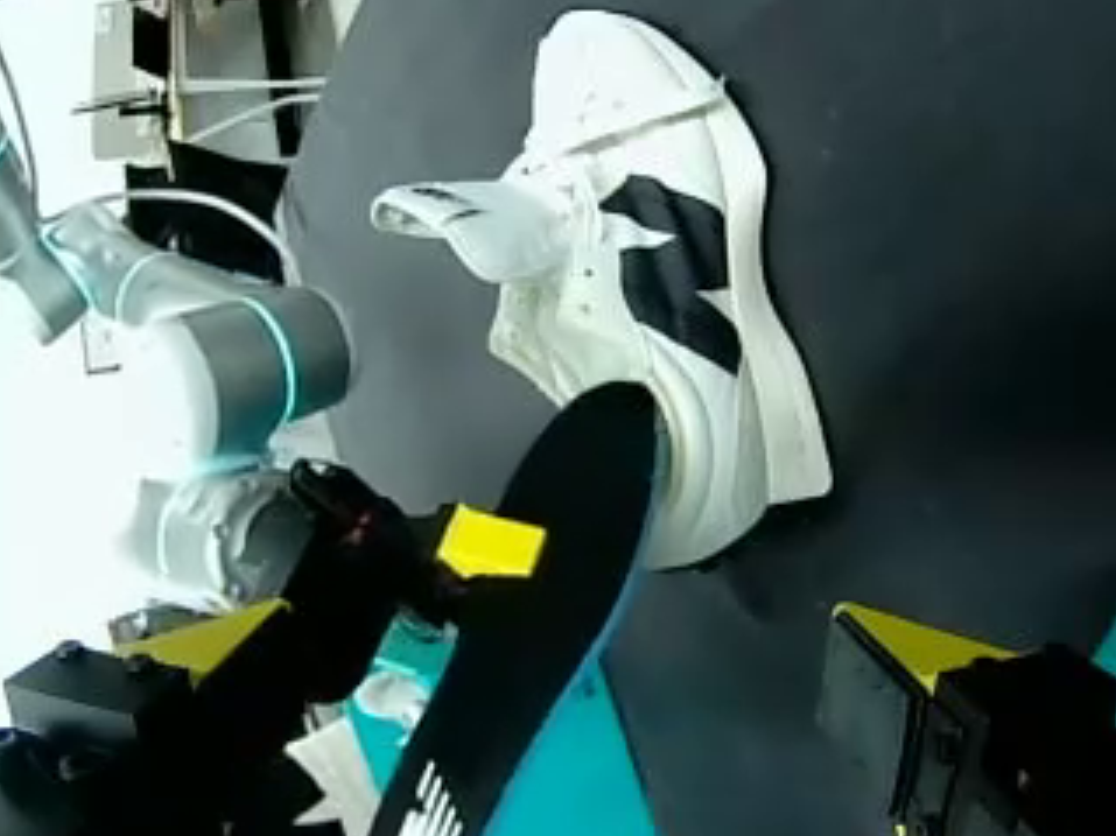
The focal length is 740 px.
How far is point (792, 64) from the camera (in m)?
0.316
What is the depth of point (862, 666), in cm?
8.2
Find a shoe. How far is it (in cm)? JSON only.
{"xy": [620, 232], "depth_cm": 32.3}
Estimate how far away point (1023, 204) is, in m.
0.238
